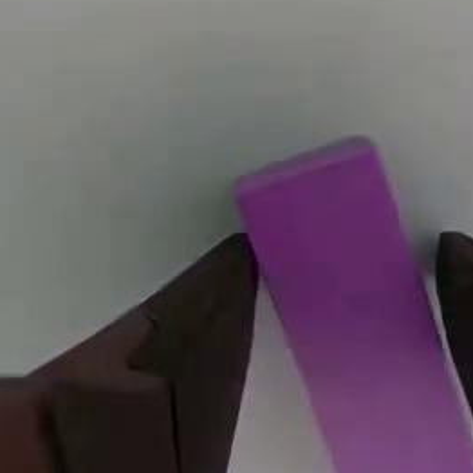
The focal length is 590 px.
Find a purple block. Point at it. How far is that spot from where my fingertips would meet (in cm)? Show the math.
Where the fingertips would meet: pixel (343, 256), depth ≈ 10.9 cm
Purple block: pixel (316, 204), depth ≈ 9.0 cm
Ahead = object depth - fingertip depth = 9.0 - 10.9 = -1.9 cm
Right of the fingertips ≈ -0.6 cm
Down from the fingertips ≈ -1.1 cm
Distance = √(ahead² + right² + down²) = √((-1.9)² + (-0.6)² + (-1.1)²) = 2.3 cm
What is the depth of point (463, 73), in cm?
9.6
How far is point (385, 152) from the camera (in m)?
0.097
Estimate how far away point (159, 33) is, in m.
0.091
